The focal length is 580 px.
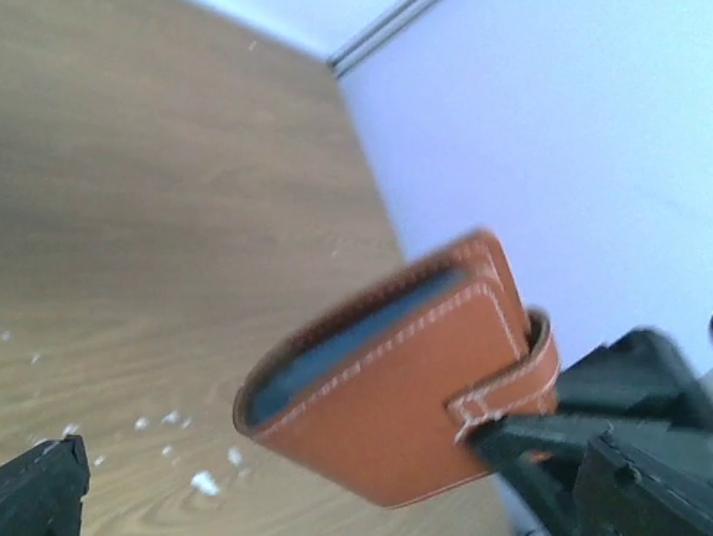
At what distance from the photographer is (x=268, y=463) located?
0.451 m

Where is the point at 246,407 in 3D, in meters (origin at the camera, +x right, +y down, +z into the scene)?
(-0.027, 0.035, 0.141)

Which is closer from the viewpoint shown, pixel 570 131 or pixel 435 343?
pixel 435 343

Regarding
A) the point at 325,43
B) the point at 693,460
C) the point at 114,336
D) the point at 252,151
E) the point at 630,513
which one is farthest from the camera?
the point at 325,43

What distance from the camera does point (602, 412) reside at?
21.2 centimetres

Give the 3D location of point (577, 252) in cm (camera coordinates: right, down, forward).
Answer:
(26.6, -1.9, 70.7)

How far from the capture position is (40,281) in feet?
1.187

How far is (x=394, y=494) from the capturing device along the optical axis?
190mm

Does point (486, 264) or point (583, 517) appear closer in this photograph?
point (583, 517)

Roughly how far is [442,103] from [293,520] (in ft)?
1.916

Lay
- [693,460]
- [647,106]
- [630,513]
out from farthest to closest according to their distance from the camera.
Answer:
[647,106]
[693,460]
[630,513]

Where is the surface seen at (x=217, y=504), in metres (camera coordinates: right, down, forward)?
(-0.098, 0.166, 0.398)

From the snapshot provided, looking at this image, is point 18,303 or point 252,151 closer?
point 18,303

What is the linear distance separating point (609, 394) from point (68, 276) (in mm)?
336

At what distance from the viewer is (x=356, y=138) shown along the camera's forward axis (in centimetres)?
81.6

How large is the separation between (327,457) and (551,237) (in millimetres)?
623

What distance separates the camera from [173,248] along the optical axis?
464 mm

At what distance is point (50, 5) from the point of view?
467mm

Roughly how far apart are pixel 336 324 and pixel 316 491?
37.6 cm

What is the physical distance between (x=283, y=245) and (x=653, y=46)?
0.479 meters

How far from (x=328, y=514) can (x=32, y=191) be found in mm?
341

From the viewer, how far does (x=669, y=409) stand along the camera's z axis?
0.697ft

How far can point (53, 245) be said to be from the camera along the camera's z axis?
37.9cm
